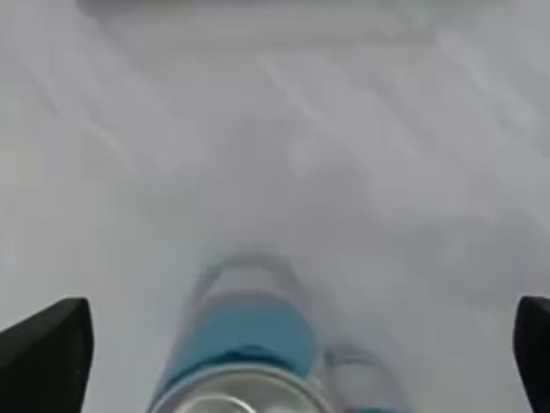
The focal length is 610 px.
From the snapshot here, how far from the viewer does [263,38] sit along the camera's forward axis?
26.6 cm

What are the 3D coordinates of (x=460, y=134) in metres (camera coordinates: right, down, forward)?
(0.082, -0.032, 0.273)

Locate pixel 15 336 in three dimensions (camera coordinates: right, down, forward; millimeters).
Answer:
(-35, 18, 81)

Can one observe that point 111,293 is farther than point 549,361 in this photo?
Yes

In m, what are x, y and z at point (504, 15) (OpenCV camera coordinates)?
(0.099, -0.082, 0.268)

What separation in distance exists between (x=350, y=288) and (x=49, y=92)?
0.16 meters

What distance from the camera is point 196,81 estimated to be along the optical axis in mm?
267

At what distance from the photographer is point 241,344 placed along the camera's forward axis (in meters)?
0.16

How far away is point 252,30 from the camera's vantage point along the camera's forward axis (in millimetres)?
265

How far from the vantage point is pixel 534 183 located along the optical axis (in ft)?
0.91

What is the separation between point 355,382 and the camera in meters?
0.25

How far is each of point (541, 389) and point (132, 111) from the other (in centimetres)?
20.7

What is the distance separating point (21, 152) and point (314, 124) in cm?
13.0

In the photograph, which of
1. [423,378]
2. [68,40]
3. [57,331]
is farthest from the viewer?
[423,378]

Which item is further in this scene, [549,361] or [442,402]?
[442,402]

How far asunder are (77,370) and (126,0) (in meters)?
0.21

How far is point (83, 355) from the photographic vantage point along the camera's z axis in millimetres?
95

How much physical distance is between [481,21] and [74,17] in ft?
0.58

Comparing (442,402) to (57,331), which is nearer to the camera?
(57,331)

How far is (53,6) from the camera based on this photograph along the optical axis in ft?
0.86

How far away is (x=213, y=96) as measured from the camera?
267 mm

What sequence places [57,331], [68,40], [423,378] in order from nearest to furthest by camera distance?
[57,331], [68,40], [423,378]

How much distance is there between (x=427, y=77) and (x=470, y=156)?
0.04 metres
